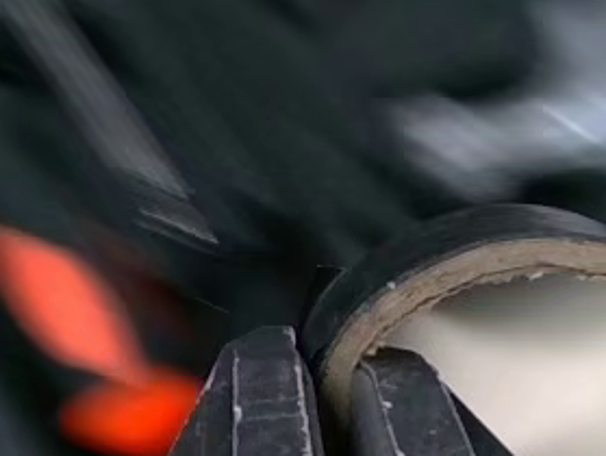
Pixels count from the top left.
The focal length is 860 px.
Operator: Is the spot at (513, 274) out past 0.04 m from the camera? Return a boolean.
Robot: true
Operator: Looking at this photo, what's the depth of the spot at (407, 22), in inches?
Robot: Roughly 7.4 in from the viewpoint.
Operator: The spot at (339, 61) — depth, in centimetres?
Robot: Around 18.2 cm.
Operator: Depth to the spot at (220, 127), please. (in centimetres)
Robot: 17.3 cm, roughly.
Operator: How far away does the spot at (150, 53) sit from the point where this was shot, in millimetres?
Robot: Close to 179 mm.
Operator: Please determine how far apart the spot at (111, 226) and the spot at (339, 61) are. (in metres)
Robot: Approximately 0.057 m.
